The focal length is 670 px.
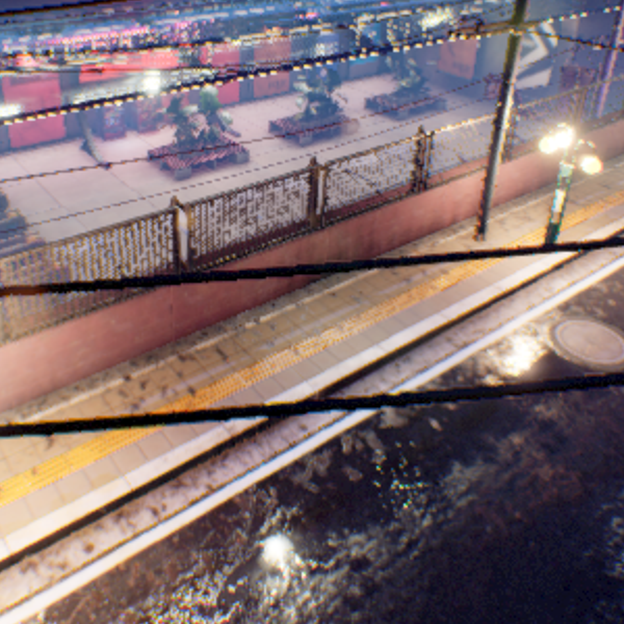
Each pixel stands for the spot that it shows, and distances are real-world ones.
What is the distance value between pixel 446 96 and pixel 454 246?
97.8ft

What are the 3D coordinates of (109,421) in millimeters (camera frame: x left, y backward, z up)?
(626, -2092, -317)

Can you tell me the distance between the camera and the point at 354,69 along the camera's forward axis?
4095 cm

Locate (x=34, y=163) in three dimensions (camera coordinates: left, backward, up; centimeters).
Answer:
(1273, -2880, 680)

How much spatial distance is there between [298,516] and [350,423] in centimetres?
161

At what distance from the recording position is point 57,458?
324 inches

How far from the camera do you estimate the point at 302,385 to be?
9537 mm

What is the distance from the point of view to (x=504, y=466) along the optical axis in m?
8.98

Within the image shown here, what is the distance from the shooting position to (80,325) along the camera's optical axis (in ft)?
28.7

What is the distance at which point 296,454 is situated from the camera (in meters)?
8.86

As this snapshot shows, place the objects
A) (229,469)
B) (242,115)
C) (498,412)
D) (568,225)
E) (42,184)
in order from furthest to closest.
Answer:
(242,115) > (42,184) > (568,225) > (498,412) > (229,469)

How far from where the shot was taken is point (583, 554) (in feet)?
26.6

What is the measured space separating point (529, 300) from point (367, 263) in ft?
32.7

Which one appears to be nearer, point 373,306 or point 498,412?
point 498,412

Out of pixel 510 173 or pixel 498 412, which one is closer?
pixel 498 412

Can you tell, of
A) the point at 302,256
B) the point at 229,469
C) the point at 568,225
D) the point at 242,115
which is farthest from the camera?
the point at 242,115

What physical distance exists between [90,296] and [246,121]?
2732 cm

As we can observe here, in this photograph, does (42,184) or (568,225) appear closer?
(568,225)

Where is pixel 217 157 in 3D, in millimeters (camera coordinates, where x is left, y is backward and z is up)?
(4296, -28987, 7043)

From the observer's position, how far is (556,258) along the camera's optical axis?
41.8 feet

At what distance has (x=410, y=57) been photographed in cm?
4219

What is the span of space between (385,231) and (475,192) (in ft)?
8.32

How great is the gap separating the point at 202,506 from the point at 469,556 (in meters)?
2.95
